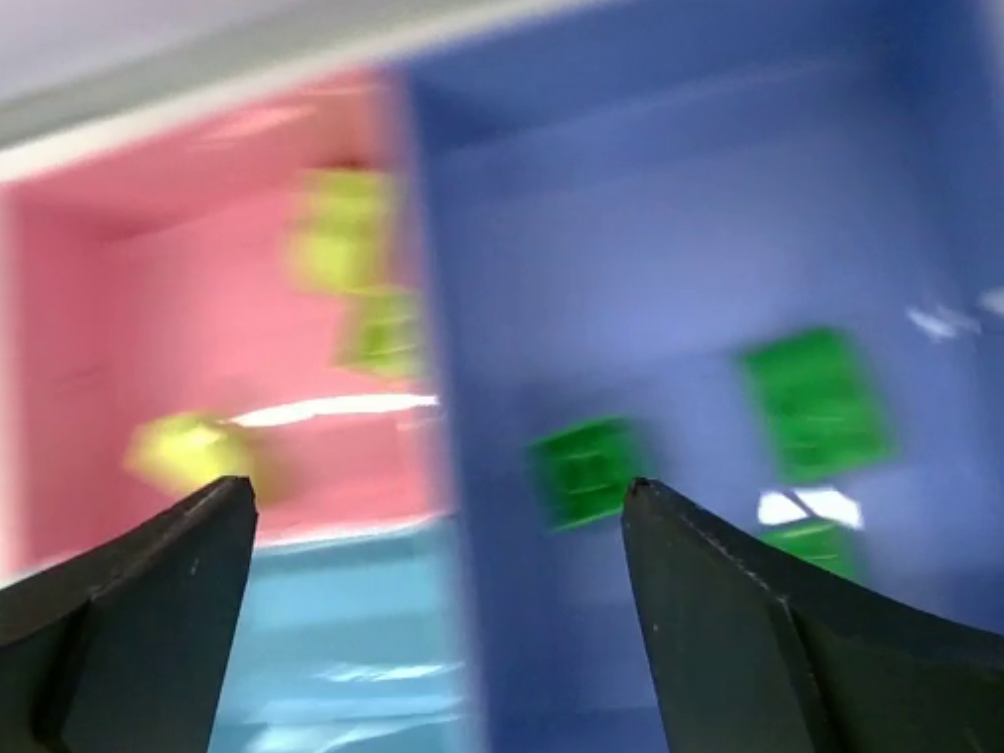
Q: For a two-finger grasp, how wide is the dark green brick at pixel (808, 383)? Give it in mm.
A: about 33 millimetres
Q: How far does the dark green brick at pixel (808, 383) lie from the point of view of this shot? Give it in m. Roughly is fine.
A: about 0.25 metres
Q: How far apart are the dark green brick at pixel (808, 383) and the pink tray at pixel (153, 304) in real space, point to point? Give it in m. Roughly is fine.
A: about 0.27 metres
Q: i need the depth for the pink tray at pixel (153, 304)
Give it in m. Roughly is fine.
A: about 0.35 metres
